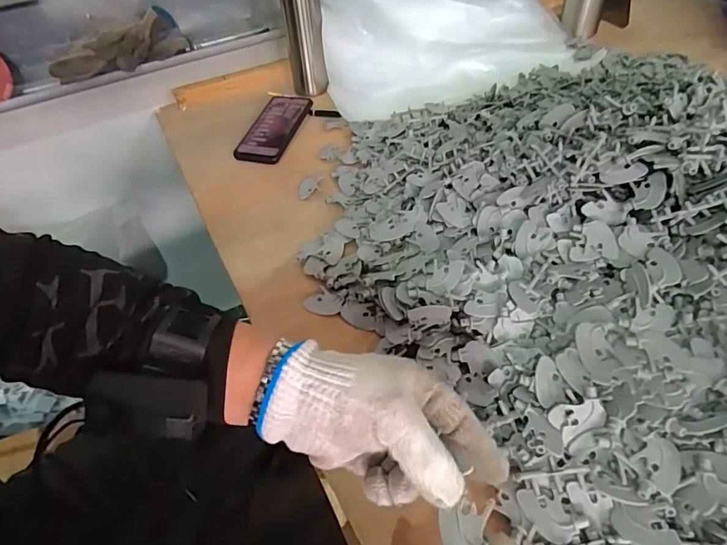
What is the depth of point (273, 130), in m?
0.750
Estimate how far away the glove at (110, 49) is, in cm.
73.3
